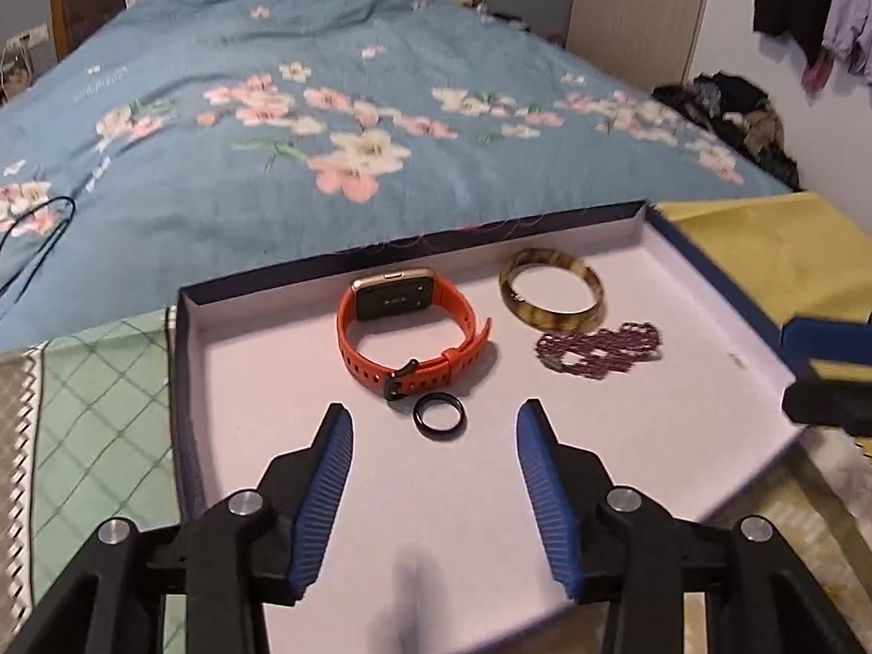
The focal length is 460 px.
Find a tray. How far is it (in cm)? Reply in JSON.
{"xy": [434, 562], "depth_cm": 15.2}
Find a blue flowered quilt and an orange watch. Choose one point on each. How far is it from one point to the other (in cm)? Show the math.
Blue flowered quilt: pixel (238, 179), depth: about 42.0 cm
Orange watch: pixel (405, 291), depth: about 23.1 cm
Offset across the image: about 21.2 cm
Depth offset = 42.0 - 23.1 = 18.9 cm
Distance = sqrt(offset across the image^2 + depth offset^2) = sqrt(21.2^2 + 18.9^2) = 28.4 cm
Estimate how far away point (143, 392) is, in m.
0.192
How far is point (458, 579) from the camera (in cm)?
14.7
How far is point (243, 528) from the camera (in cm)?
7.0
